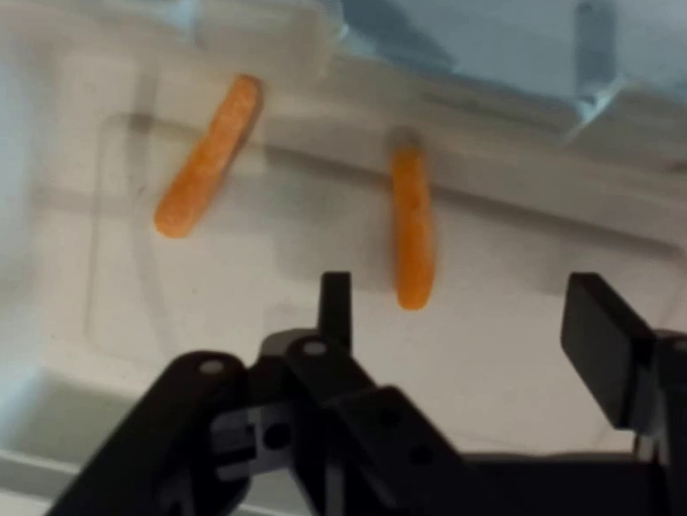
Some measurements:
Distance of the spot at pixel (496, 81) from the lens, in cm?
15.6 cm.

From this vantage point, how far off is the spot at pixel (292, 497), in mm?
194 mm.

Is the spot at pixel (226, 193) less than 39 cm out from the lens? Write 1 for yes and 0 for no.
1

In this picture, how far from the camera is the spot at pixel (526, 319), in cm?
18.4 cm.

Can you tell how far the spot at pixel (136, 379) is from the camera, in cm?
20.1 cm.

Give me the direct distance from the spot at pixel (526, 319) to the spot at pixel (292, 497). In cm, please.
8.7 cm.

